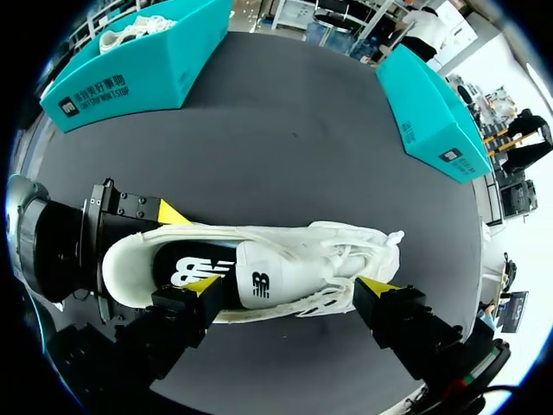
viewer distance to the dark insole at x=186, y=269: 14.0 centimeters
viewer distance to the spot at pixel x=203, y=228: 11.9 centimeters
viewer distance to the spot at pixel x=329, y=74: 30.5 centimeters
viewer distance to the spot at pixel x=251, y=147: 22.3 centimeters
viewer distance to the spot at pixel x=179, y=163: 19.3 centimeters
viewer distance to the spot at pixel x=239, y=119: 22.6 centimeters
